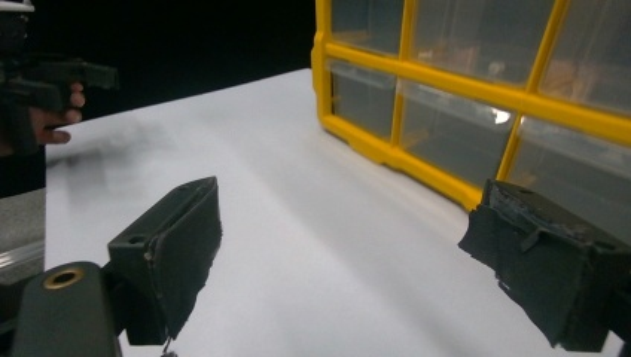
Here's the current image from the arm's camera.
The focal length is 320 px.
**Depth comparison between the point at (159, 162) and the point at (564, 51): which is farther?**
The point at (159, 162)

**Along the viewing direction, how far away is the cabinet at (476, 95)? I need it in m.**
0.257 meters

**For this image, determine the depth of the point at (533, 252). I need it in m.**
0.074 meters

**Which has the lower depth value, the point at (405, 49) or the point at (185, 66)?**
The point at (405, 49)

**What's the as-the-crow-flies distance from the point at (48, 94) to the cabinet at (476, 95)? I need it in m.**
0.381 meters

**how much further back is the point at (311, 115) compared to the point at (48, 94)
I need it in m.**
0.212 meters

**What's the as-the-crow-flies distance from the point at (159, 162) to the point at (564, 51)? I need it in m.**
0.422 meters

